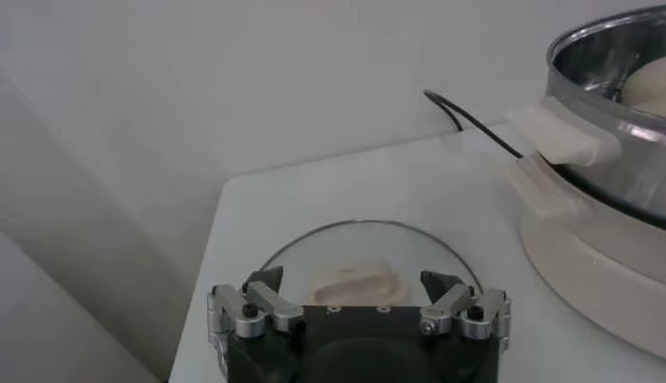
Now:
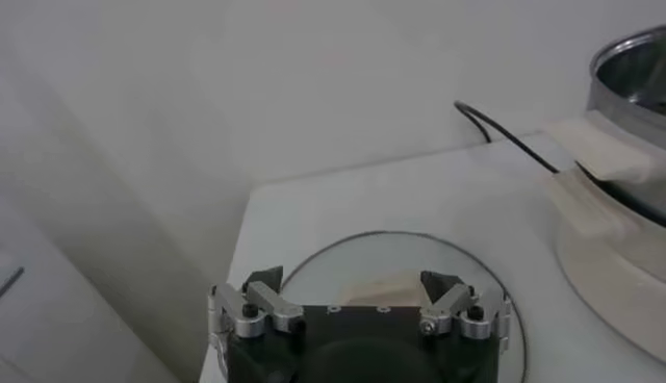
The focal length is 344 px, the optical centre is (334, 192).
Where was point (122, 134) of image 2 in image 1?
[83, 127]
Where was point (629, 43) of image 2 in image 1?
[583, 31]
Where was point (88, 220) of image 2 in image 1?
[51, 218]
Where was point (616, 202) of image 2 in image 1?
[571, 185]
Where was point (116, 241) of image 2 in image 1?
[82, 239]
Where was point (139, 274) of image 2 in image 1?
[110, 272]
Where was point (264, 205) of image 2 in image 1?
[236, 198]
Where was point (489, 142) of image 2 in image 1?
[460, 130]
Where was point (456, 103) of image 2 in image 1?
[426, 92]
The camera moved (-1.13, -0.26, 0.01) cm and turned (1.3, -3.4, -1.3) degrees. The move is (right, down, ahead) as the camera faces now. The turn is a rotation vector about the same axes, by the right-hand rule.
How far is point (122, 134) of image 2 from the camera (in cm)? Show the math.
Same point in image 1: (83, 127)
Lens distortion: small
With the camera's turn undone = (83, 127) rotated by (-1.3, 3.4, 1.3) degrees = (115, 132)
Parallax in x = 115 - 122 = -7 px, too small to triangulate
Depth by eye ≈ 57.2 cm
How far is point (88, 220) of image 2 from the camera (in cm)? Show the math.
Same point in image 1: (51, 218)
Lens distortion: small
With the camera's turn undone = (51, 218) rotated by (-1.3, 3.4, 1.3) degrees = (83, 219)
Parallax in x = 83 - 88 = -5 px, too small to triangulate
Depth by eye ≈ 66.5 cm
